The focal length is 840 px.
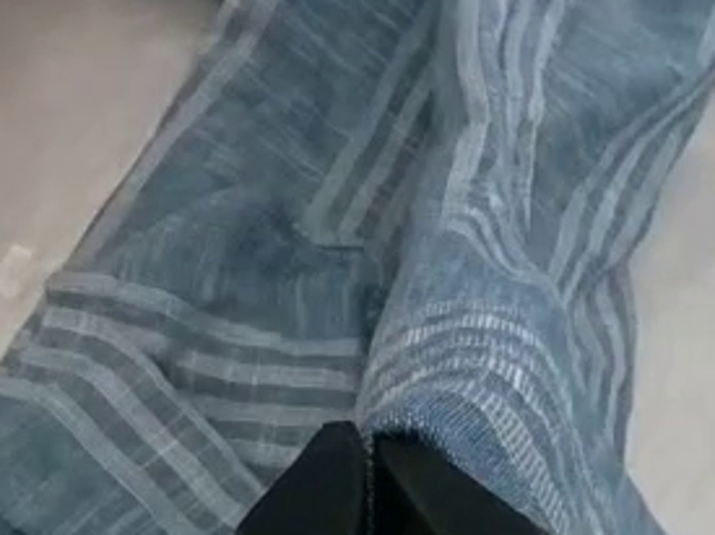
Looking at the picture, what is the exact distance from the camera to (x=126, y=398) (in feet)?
0.92

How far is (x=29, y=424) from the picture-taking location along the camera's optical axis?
27.0 cm

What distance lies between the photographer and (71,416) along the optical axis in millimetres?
273

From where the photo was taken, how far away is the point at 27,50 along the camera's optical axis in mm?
399

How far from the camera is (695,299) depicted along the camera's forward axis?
17.28 inches

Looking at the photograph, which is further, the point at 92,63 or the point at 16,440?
the point at 92,63

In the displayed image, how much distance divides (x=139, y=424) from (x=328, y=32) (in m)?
0.21

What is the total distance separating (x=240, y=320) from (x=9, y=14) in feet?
0.70

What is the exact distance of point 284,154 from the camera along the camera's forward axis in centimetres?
38.0

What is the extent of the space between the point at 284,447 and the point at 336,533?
0.23 metres

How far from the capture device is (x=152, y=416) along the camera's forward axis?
0.918 ft

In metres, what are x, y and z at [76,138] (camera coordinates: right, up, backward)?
(-0.128, 0.058, -0.377)

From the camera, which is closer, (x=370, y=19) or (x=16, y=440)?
(x=16, y=440)

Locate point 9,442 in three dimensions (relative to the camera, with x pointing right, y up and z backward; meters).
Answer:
(-0.115, -0.058, -0.266)

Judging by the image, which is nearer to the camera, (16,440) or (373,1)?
(16,440)

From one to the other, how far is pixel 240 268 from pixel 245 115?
0.09 m

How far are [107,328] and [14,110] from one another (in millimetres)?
142

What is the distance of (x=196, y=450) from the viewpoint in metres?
0.28

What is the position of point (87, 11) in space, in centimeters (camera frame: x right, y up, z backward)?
(-13.8, 13.0, -42.4)

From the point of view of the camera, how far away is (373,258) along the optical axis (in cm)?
35.6

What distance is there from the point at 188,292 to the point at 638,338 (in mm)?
223
